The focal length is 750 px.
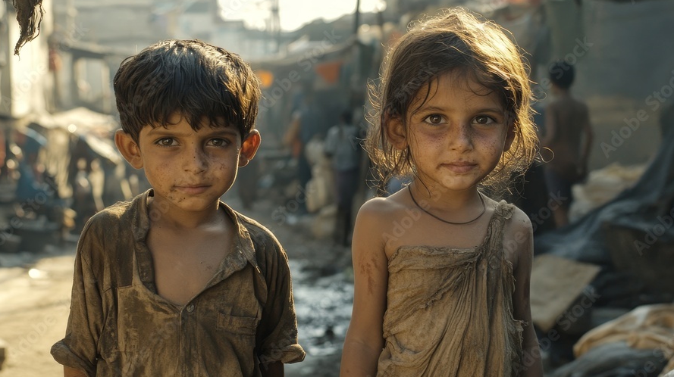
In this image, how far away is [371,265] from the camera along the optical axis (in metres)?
1.98

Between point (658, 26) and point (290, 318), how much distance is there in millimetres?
10658

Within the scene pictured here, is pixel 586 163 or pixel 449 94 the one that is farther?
pixel 586 163

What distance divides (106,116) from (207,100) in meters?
25.1

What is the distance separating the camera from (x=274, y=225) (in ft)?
43.4

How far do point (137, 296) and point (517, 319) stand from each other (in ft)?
3.22

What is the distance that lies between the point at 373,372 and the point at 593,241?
4.56 metres

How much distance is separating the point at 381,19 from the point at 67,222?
5.94 metres

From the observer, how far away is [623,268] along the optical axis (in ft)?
19.5

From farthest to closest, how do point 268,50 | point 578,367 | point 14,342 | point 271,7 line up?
point 268,50 > point 271,7 > point 14,342 > point 578,367

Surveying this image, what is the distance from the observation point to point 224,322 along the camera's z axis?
1.84 metres

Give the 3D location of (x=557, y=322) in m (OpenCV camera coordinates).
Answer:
(1.52, 0.93, 5.18)

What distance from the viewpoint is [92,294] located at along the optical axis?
6.02ft

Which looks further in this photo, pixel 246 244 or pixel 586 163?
pixel 586 163

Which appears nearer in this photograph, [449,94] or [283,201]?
[449,94]

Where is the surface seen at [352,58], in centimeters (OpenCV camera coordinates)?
(27, -221, 1276)

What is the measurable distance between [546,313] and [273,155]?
49.2ft

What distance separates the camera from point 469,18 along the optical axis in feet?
6.85

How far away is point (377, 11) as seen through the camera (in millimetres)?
10714

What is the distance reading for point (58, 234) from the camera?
12.0 m

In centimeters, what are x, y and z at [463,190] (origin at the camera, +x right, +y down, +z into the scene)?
(34, 1, 200)

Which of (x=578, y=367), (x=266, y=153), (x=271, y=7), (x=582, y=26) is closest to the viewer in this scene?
(x=578, y=367)

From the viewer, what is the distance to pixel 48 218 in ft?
41.1
